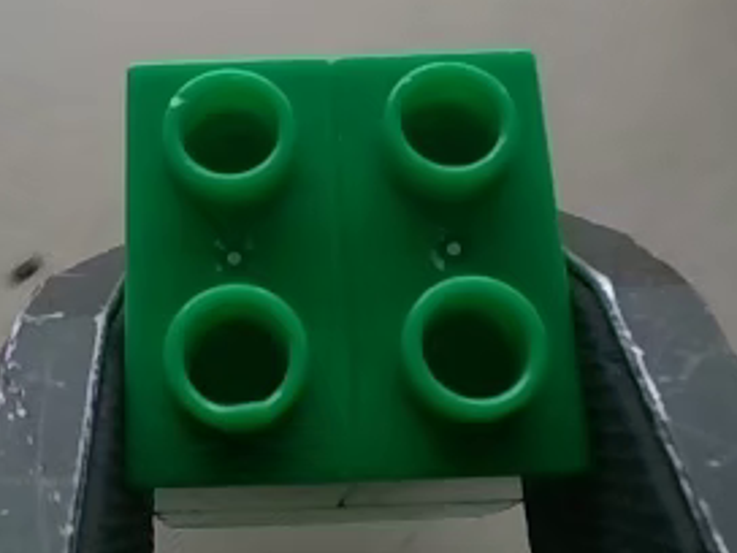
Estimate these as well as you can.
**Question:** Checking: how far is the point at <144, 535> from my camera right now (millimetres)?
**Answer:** 81

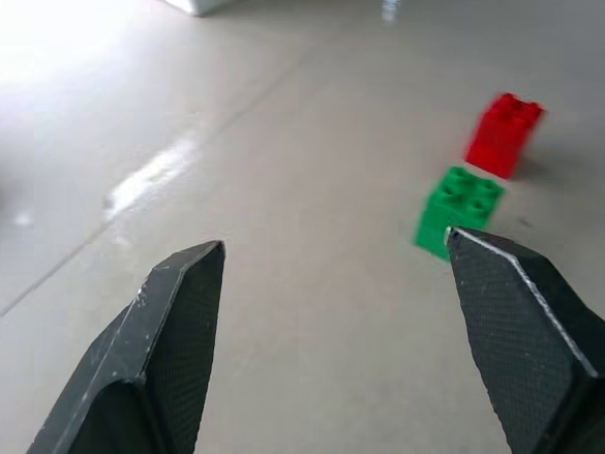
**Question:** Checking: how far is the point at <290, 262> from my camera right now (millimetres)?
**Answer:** 214

